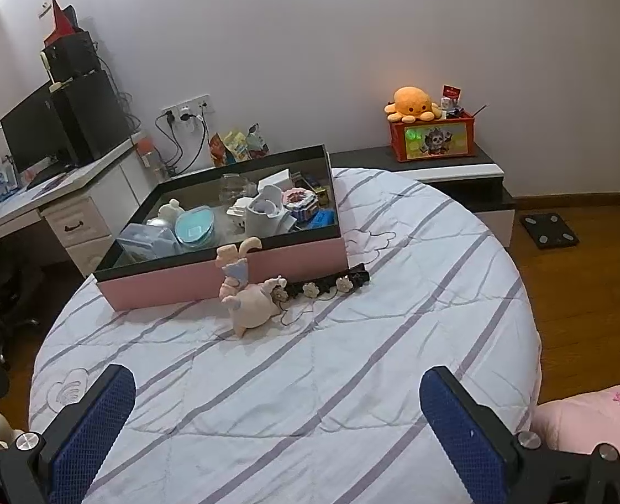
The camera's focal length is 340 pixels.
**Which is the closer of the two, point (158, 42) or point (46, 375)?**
Point (46, 375)

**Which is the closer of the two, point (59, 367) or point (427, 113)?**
Point (59, 367)

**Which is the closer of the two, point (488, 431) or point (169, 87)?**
Point (488, 431)

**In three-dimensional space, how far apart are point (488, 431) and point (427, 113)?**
~1271 mm

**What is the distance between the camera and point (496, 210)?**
~1142 mm

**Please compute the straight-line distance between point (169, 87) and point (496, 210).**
~1455 mm

